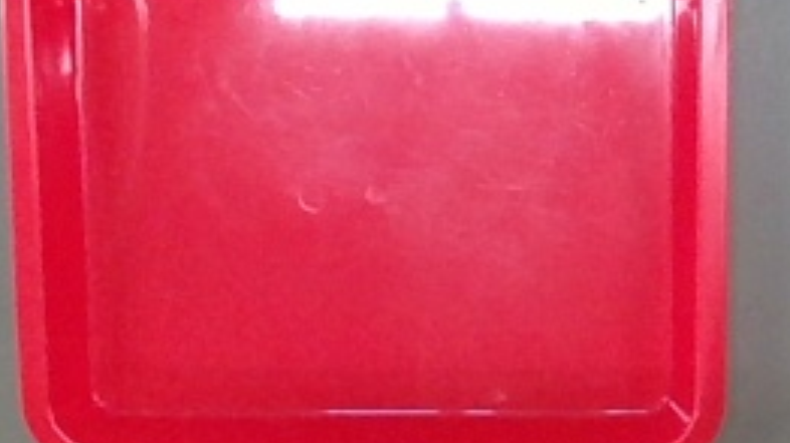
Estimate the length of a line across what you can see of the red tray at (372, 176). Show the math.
True size ≈ 33.1 cm
Opposite edges: (13, 189), (725, 189)
Apparent size = 725 - 13 = 712 px
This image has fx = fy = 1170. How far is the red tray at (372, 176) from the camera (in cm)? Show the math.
Depth = focal length · true size / apparent size = 1170 · 33.1 / 712 = 54.4 cm
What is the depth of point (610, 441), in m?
0.559
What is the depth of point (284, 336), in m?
0.574
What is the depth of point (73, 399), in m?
0.567
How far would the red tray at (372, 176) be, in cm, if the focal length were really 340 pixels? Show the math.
Depth = focal length · true size / apparent size = 340 · 33.1 / 712 = 15.8 cm
